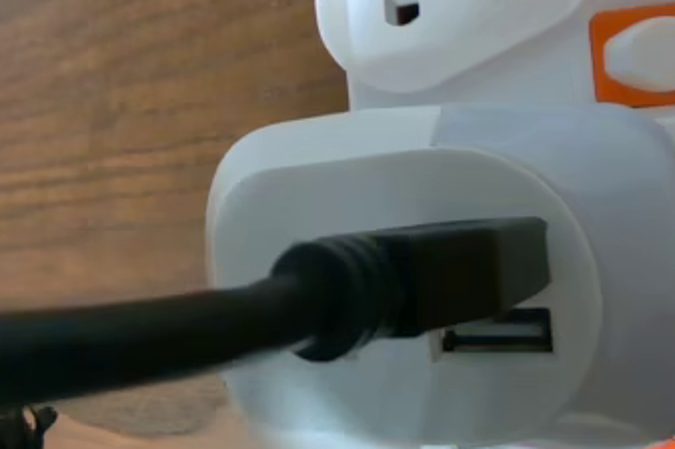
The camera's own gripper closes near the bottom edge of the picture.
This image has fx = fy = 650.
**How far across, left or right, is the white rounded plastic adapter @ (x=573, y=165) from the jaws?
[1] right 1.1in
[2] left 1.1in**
1

